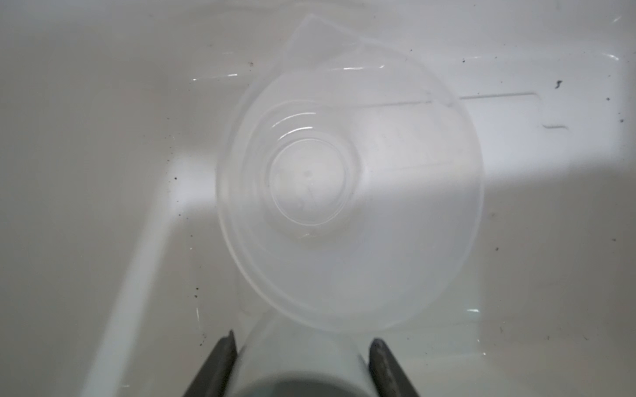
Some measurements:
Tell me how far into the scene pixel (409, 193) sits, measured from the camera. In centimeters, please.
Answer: 18 centimeters
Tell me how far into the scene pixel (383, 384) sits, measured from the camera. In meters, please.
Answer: 0.07 meters
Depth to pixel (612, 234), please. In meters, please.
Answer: 0.21 meters
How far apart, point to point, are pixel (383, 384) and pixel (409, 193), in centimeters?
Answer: 13 centimeters
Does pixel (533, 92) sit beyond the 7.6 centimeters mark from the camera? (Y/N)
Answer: Y
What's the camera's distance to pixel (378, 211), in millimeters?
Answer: 185 millimeters
